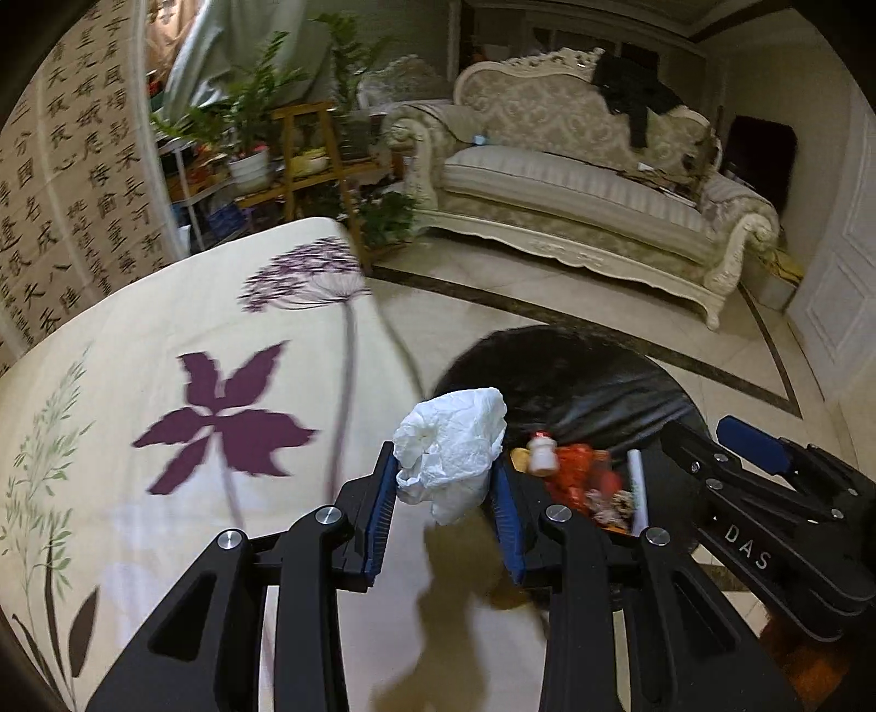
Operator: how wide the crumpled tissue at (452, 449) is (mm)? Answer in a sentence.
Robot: The physical width of the crumpled tissue at (452, 449) comes out to 32 mm.
